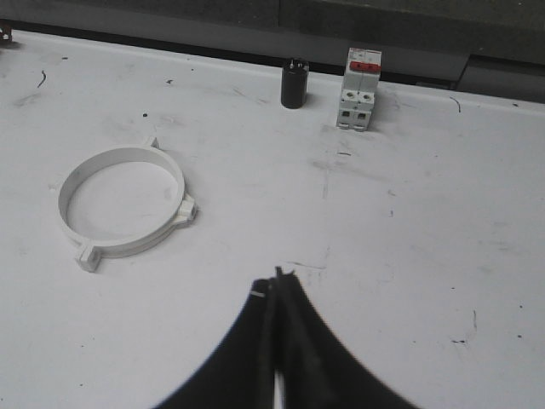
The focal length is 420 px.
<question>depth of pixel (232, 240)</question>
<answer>Roughly 0.390 m</answer>
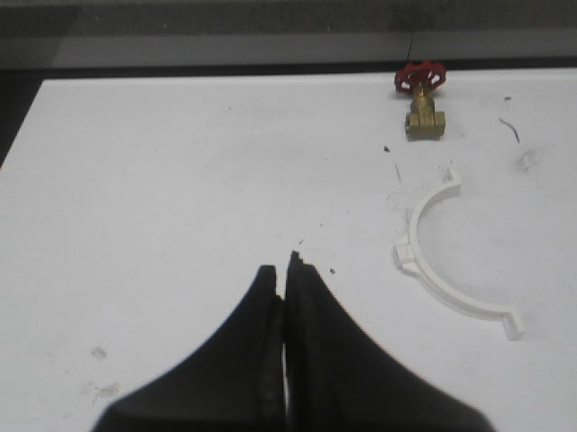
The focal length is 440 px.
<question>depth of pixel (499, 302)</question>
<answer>Roughly 0.345 m</answer>
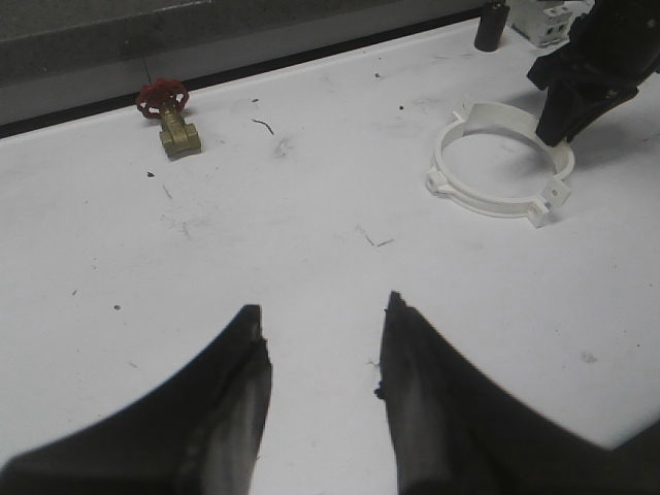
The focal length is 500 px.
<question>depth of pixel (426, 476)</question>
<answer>Roughly 0.086 m</answer>
